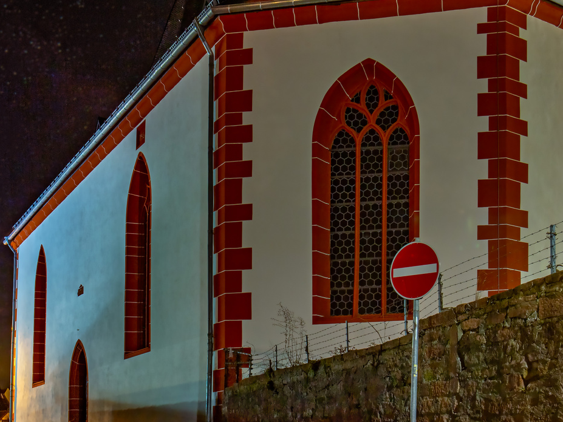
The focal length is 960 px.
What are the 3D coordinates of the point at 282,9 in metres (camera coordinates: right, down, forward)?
(0.02, -3.12, 14.97)

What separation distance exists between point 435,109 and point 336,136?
1.61m

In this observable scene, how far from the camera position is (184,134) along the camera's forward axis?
16980mm

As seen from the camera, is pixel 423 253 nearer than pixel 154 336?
Yes

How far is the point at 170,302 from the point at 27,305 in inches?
513

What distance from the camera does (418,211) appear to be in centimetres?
1403

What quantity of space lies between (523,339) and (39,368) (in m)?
22.1

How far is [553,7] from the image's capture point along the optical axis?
48.3 feet

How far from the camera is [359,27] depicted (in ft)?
48.5

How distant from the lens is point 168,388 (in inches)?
657

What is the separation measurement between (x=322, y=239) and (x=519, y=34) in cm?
416

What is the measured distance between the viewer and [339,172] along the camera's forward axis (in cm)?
1496

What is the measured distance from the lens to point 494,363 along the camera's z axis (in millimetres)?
7496

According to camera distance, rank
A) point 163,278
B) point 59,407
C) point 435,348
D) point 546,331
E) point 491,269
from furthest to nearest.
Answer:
point 59,407, point 163,278, point 491,269, point 435,348, point 546,331

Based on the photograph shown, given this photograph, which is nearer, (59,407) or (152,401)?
(152,401)

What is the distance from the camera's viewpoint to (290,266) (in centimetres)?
1441

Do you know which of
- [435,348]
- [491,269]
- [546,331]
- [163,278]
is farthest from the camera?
[163,278]

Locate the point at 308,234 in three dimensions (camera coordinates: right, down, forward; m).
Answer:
(0.41, 0.35, 14.45)

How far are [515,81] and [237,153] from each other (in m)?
4.24

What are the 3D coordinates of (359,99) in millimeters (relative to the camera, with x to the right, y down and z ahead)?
(1205, -1715, 14991)

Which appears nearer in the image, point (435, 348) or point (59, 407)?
point (435, 348)

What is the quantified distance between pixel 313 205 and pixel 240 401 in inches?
133

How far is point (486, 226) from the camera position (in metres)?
13.7
